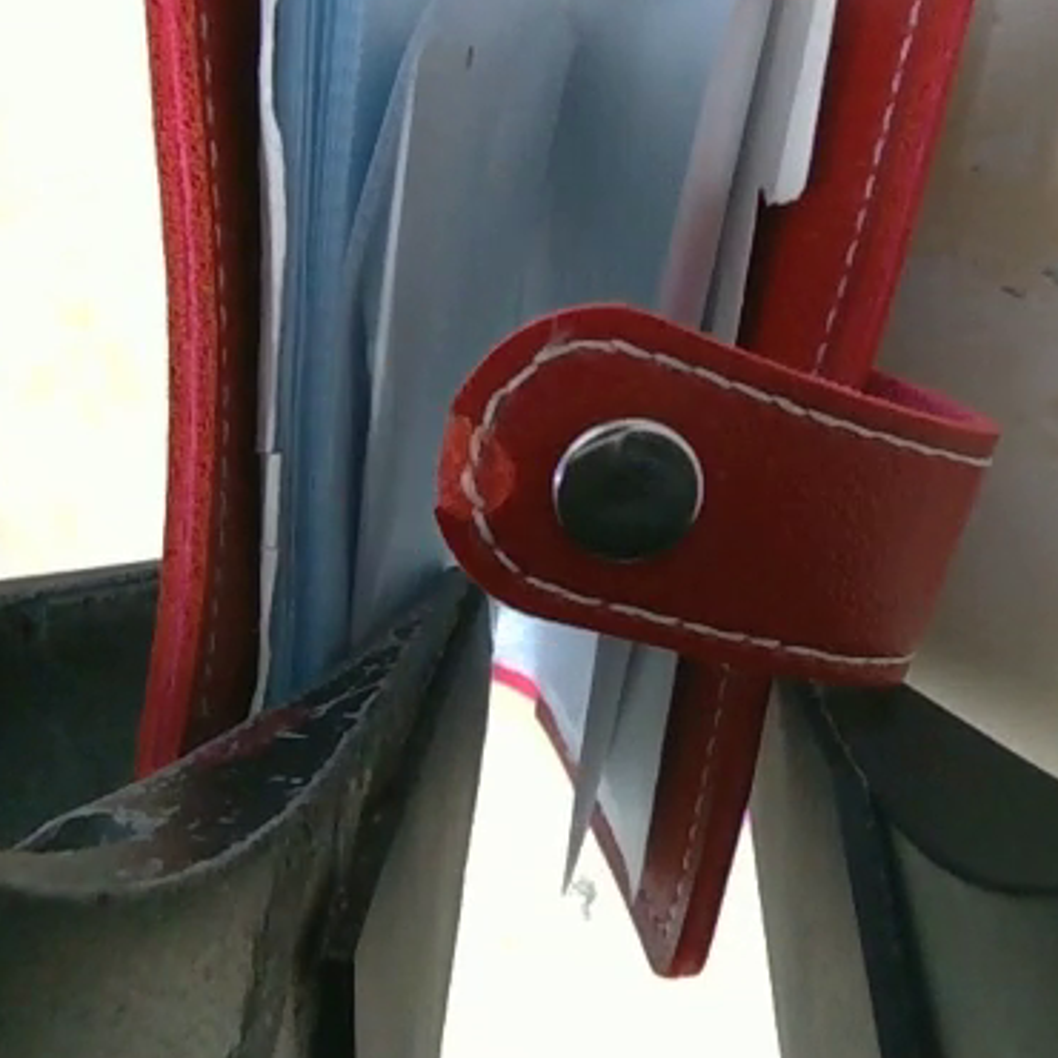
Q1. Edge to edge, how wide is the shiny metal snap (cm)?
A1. 1.1

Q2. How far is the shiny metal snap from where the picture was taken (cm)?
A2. 8.8

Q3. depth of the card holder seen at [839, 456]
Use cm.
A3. 9.2

